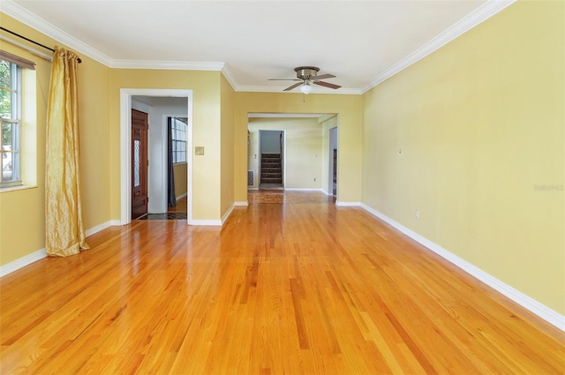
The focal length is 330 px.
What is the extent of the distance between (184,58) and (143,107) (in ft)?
7.48

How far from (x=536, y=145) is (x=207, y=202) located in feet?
14.2

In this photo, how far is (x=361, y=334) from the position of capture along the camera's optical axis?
2.18 meters

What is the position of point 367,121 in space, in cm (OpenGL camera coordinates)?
(178, 138, -688)

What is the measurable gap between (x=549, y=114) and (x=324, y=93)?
513cm

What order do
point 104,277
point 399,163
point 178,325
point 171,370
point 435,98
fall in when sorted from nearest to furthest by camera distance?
point 171,370, point 178,325, point 104,277, point 435,98, point 399,163

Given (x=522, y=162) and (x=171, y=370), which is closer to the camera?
(x=171, y=370)

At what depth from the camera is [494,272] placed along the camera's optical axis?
297 cm

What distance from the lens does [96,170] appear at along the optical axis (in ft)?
15.8

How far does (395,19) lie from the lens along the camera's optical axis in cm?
347

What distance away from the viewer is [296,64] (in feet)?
17.0

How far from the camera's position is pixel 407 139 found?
4.89 meters

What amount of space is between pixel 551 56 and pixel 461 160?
1.30 metres

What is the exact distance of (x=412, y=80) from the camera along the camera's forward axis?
473cm

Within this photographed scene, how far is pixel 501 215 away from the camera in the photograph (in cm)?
289

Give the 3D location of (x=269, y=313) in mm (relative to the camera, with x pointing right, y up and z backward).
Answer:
(-96, -948, -2473)

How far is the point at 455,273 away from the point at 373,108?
3995 millimetres

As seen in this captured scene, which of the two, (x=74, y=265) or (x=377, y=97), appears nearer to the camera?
(x=74, y=265)

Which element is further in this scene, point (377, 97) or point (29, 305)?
point (377, 97)

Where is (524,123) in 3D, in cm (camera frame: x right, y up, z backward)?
(193, 51, -262)

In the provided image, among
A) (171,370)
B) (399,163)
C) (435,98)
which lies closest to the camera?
(171,370)

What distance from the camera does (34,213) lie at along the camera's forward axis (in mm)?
3551

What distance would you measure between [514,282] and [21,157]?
489 centimetres
